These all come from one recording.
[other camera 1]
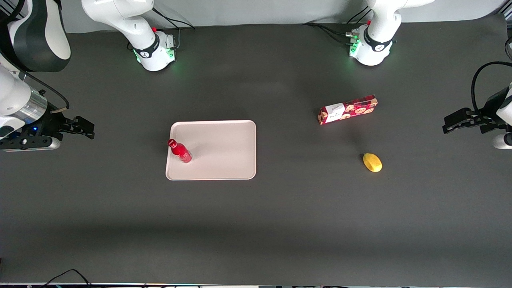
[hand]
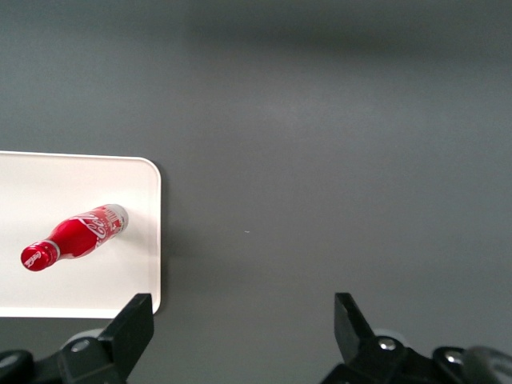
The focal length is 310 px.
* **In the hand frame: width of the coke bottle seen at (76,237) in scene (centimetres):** 4.9
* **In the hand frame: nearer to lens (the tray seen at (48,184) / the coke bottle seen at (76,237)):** coke bottle
